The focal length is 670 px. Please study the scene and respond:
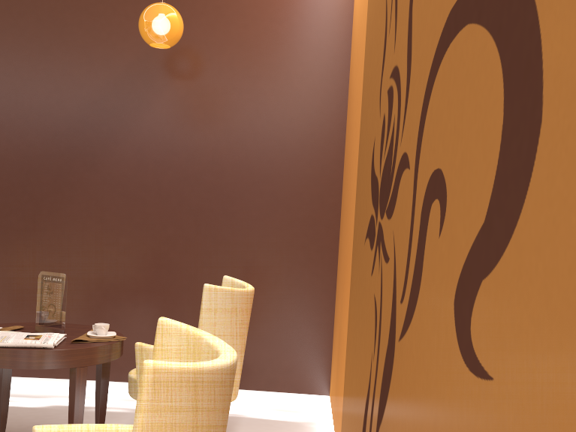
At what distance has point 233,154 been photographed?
5.01 m

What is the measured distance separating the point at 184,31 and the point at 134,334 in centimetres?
232

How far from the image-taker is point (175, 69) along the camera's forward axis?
503 centimetres

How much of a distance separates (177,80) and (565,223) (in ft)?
15.3

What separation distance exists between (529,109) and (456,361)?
1.40ft

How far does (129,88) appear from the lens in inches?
197

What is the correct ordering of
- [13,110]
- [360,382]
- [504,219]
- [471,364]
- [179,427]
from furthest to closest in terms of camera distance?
[13,110]
[360,382]
[179,427]
[471,364]
[504,219]

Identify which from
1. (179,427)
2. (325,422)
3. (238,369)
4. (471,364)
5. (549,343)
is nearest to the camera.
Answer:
(549,343)

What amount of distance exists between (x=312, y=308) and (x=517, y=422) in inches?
169

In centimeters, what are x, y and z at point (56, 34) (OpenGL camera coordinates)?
(-173, 135, -498)

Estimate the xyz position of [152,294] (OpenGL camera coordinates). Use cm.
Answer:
(-102, -59, -498)

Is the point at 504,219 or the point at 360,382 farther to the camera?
the point at 360,382

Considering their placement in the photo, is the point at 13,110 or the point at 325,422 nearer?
the point at 325,422

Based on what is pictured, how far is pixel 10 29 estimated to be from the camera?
494 cm

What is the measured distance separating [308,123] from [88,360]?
8.28 feet

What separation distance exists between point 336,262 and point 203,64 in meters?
1.79

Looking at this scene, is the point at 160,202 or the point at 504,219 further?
the point at 160,202

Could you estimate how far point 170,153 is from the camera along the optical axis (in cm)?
501

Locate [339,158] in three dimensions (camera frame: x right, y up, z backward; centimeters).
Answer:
(38, 43, -500)

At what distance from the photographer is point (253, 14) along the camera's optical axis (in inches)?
198

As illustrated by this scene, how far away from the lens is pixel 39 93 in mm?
4961

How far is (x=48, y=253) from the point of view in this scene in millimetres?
4943

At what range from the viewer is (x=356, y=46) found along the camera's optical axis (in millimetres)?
4340
